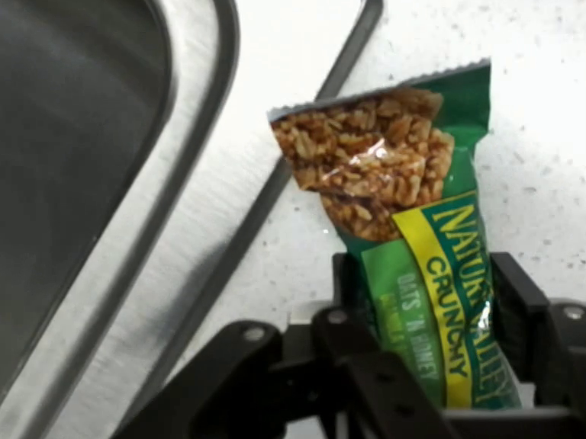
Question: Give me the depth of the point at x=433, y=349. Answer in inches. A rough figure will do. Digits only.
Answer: 6

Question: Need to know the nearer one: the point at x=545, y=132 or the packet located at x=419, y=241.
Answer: packet located at x=419, y=241

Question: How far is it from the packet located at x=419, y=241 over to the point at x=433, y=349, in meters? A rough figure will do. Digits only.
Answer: 0.03

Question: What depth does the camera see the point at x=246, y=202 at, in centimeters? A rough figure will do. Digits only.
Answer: 20

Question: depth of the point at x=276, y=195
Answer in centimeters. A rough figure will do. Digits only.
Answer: 20

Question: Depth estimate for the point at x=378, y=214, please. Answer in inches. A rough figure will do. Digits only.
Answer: 6

